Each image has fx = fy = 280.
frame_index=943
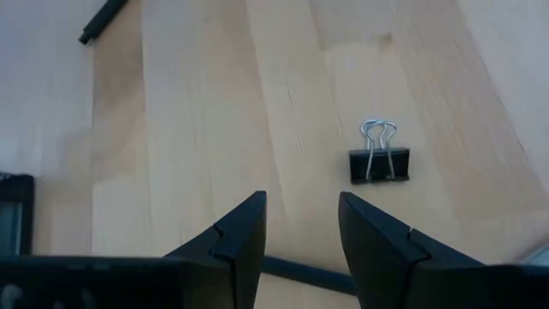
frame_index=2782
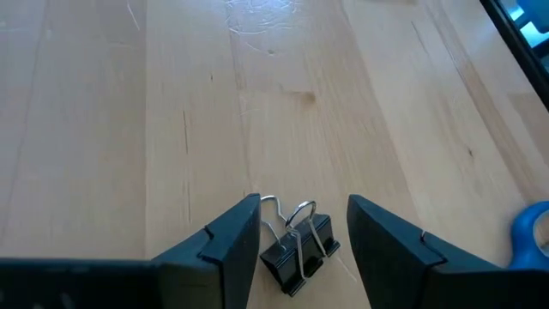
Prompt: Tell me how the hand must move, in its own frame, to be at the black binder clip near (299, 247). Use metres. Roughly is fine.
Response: 0.00 left / 0.02 down / 0.00 back

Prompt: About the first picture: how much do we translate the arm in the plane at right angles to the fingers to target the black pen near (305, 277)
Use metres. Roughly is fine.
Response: 0.01 right / 0.06 down

